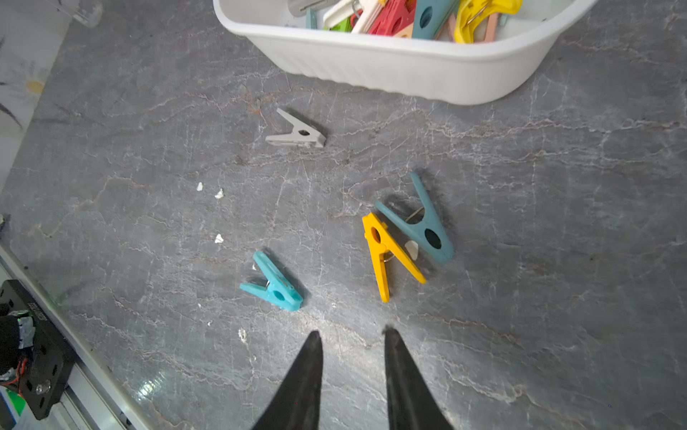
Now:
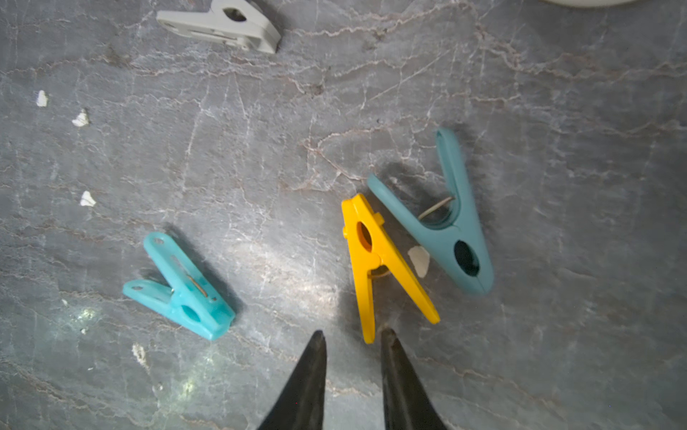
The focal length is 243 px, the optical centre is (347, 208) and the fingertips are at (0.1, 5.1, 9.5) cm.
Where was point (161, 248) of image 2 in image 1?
[261, 258]
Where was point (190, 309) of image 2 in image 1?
[279, 293]
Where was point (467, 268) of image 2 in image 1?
[435, 245]
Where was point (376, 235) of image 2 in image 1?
[383, 233]
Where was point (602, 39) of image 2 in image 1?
[493, 116]
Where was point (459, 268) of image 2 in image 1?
[430, 245]
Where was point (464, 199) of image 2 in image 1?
[426, 205]
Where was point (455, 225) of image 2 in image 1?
[423, 220]
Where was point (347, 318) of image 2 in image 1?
[372, 293]
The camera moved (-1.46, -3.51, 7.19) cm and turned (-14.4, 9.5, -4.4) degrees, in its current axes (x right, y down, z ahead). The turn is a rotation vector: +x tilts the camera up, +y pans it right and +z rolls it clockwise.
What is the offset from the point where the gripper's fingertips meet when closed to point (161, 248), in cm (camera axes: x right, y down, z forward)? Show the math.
Same point in image 1: (261, 258)
Lens distortion: small
Corrected for the turn = (261, 258) rotated by (14.4, -9.5, 4.4) degrees = (213, 189)
Shift in y = 189 − 248 = -59 px
Pixels from centre = 189 − 208 = -19 px
Depth = (focal length × move down − pixels from centre × move ahead) / shift = (243 × (-3.51) − (-19) × 7.19) / (-59) = (-852.93 − (-136.61)) / (-59) = -716.32 / (-59) = 12.1 cm
Right of the camera ≈ -9.4 cm
Down from the camera ≈ 1.8 cm
Offset = (right, down, depth) − fingertips = (-9.4, 1.8, 12.1) − (0.1, 5.1, 9.5) = (-9.5, -3.3, 2.6) cm
Between the fingers? no
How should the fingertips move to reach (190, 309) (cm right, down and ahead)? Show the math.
Same point in image 1: (279, 293)
Lens distortion: small
Corrected for the turn = (279, 293) rotated by (14.4, -9.5, 4.4) degrees = (234, 225)
Shift in y = 225 − 309 = -84 px
Pixels from centre = 225 − 208 = 17 px
Depth = (focal length × move down − pixels from centre × move ahead) / shift = (243 × (-3.51) − 17 × 7.19) / (-84) = (-852.93 − 122.23) / (-84) = -975.16 / (-84) = 11.6 cm
Right of the camera ≈ -7.6 cm
Down from the camera ≈ 4.5 cm
Offset = (right, down, depth) − fingertips = (-7.6, 4.5, 11.6) − (0.1, 5.1, 9.5) = (-7.7, -0.6, 2.1) cm
Between the fingers? no
